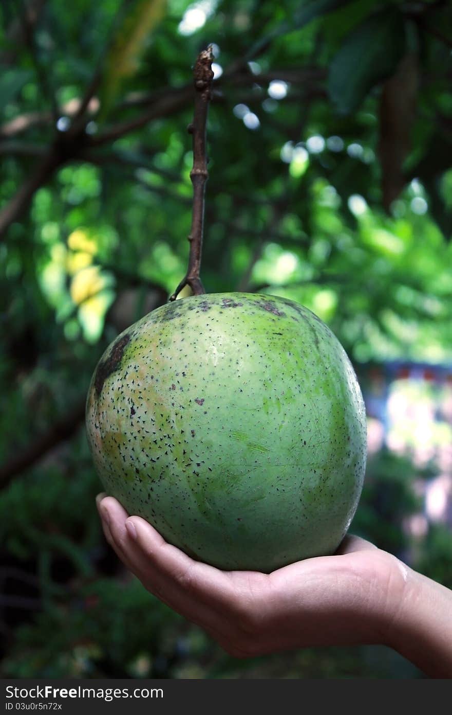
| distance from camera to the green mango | 52.6 cm |
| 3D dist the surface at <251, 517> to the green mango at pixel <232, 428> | 4.6 cm |
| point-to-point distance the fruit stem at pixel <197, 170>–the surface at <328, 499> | 18.5 cm |
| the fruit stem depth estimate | 54.6 cm |
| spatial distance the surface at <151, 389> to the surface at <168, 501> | 5.8 cm |
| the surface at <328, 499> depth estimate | 54.5 cm |
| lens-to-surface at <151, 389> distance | 53.7 cm |
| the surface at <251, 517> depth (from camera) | 53.0 cm |
